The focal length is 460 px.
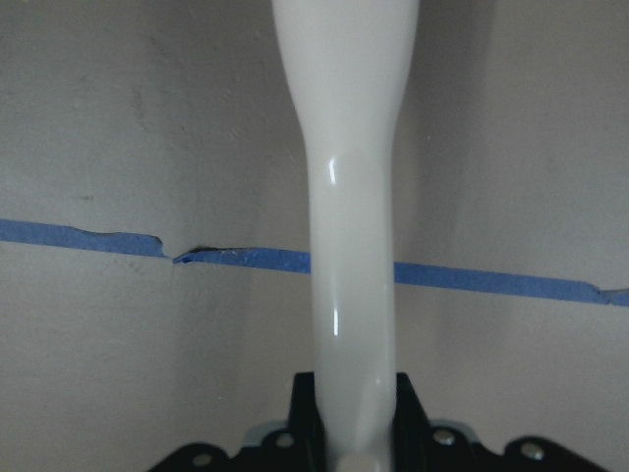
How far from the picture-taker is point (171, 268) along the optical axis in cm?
20.2

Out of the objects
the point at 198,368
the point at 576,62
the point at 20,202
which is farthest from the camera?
the point at 198,368

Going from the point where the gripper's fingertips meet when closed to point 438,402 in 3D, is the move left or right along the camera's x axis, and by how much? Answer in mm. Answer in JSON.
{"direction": "right", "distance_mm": 48}

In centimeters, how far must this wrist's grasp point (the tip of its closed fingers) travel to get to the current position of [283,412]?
7.9

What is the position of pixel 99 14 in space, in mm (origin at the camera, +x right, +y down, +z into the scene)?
(-80, -82, 168)

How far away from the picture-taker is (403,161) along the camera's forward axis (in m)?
0.183

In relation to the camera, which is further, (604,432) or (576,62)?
(604,432)

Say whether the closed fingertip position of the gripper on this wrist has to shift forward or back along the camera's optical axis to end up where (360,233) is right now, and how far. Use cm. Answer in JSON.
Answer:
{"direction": "back", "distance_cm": 3.7}

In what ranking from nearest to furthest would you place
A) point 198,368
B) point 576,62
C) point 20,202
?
point 576,62 → point 20,202 → point 198,368

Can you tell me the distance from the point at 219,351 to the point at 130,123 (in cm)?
10.9

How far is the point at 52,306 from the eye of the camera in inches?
8.23

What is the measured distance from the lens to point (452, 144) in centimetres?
18.0

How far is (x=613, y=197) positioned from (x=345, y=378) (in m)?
0.141

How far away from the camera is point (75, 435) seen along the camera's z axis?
23.4 cm

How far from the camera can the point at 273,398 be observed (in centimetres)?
22.5

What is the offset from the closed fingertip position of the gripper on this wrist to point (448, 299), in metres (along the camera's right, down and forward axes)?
(0.047, -0.029, 0.044)

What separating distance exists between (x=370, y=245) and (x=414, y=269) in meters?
0.081

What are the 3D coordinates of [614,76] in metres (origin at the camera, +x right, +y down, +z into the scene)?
(0.113, -0.060, 0.171)

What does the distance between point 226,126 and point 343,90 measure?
76mm

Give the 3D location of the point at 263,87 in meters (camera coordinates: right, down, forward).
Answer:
(-0.020, -0.057, 0.175)

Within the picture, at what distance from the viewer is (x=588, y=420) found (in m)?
0.226

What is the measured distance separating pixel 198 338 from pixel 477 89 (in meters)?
0.161

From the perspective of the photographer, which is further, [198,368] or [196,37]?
[198,368]

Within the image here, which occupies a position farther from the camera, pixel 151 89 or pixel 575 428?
pixel 575 428

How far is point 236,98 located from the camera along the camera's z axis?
177 millimetres

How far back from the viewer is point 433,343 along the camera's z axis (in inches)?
8.34

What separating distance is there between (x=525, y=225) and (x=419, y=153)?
5.6 cm
